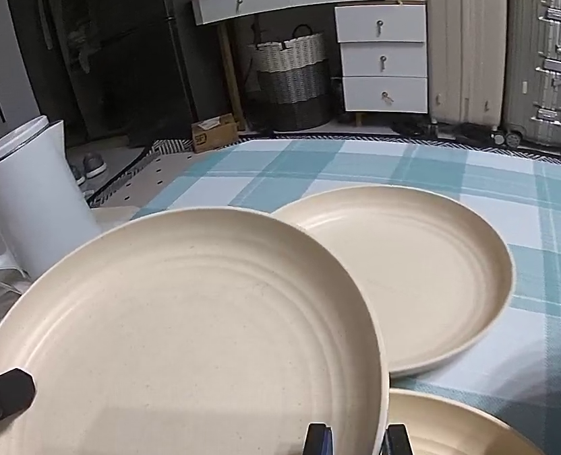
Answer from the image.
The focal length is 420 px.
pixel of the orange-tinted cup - not in frame
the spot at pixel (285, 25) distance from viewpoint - 1.97m
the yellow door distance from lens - not in the image
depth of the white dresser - 1.66m
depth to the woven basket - 1.92m
